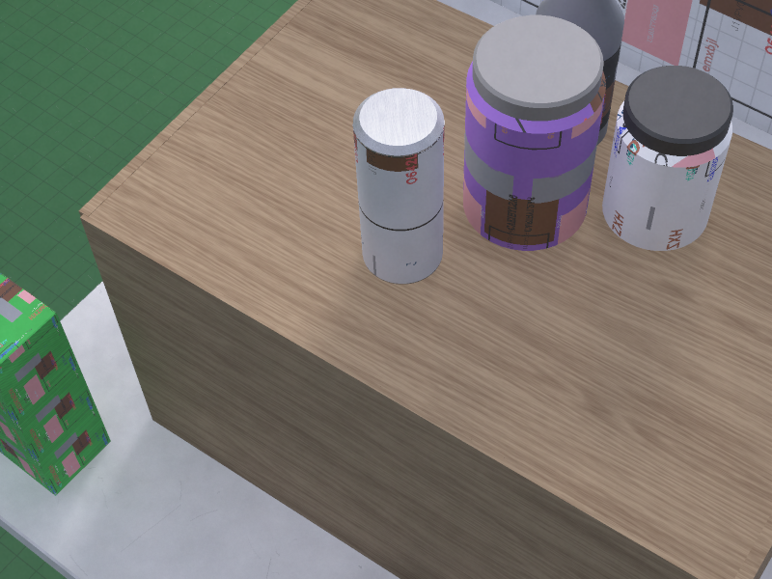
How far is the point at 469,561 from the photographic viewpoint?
0.91 metres

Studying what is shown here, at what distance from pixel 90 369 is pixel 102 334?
0.122 ft

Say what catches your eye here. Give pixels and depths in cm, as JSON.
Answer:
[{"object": "can", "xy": [400, 183], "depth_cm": 75.3}]

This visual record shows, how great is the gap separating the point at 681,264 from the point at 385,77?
261 mm

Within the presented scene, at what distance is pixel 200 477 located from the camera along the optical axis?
1.08 meters

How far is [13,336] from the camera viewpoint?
0.93m

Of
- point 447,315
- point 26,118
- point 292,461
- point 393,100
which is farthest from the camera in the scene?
point 26,118

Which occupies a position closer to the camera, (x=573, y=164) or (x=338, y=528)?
(x=573, y=164)

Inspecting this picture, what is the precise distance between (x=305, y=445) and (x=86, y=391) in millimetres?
205

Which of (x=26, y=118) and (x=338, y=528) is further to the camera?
(x=26, y=118)

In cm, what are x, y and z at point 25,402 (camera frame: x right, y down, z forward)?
(-27.0, 8.5, 96.5)

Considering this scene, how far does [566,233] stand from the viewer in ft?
2.77

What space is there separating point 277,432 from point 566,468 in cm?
26.6

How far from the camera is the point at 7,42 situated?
99.84 inches

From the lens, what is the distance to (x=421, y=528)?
0.92 m

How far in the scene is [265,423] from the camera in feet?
3.12

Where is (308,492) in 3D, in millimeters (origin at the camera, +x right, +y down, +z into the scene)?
(-60, 158, 1004)

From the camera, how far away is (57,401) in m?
1.00
